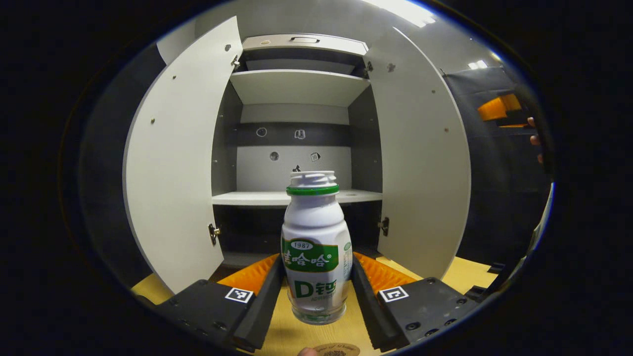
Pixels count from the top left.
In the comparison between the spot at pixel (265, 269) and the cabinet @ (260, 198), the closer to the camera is the spot at pixel (265, 269).
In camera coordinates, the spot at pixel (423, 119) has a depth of 0.252 metres.
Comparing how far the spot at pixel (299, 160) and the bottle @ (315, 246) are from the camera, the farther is the spot at pixel (299, 160).
